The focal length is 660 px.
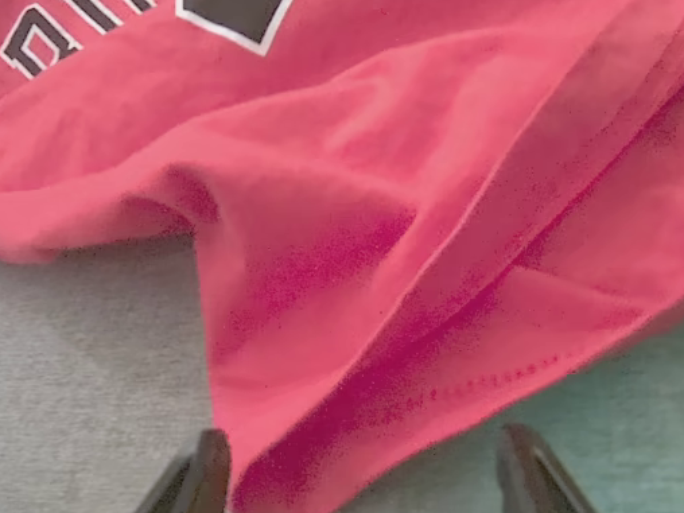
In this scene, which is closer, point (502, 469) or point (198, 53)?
point (502, 469)

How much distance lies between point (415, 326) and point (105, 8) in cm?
21.0

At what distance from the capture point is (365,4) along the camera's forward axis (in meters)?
0.195

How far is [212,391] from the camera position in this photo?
13.3 cm

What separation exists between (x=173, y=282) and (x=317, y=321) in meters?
0.053

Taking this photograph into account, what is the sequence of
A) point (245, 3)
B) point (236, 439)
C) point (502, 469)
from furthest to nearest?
point (245, 3)
point (236, 439)
point (502, 469)

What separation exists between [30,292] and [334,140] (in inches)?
3.98

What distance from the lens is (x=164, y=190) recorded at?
0.136 meters

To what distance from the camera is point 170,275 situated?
0.173 meters

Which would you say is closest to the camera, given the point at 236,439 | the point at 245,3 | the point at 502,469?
the point at 502,469

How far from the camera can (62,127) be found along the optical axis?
0.214m

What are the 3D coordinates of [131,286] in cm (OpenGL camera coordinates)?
(-5.5, -0.8, -17.6)

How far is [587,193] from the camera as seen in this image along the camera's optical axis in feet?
0.439

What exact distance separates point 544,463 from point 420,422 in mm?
28

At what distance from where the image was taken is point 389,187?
5.42 inches

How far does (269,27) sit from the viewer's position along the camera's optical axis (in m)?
0.199

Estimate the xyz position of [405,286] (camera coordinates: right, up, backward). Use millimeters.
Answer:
(12, -6, -124)

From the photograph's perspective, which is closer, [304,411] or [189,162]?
[304,411]

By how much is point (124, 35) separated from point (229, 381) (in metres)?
0.127

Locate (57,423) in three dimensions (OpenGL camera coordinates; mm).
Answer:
(-67, -39, -153)

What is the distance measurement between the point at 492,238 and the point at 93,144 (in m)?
0.136

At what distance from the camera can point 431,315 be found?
0.389 feet

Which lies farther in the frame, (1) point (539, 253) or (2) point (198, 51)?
(2) point (198, 51)
